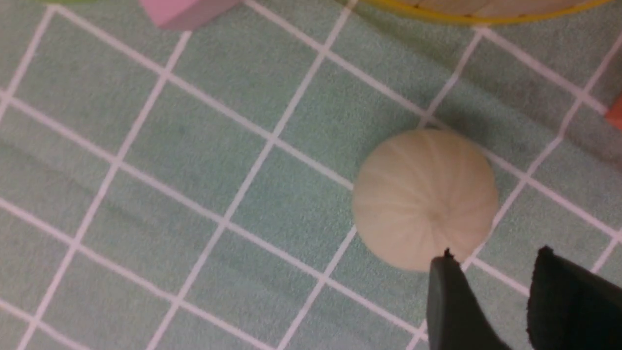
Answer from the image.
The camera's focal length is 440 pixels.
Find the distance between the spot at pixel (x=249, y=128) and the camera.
19.0 centimetres

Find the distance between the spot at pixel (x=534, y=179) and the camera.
18.9 centimetres

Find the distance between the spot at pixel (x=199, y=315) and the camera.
20.0 centimetres

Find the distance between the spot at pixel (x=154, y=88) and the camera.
18.9 centimetres

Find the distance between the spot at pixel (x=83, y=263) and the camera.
19.8 centimetres

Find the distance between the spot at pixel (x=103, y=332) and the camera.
20.2 centimetres

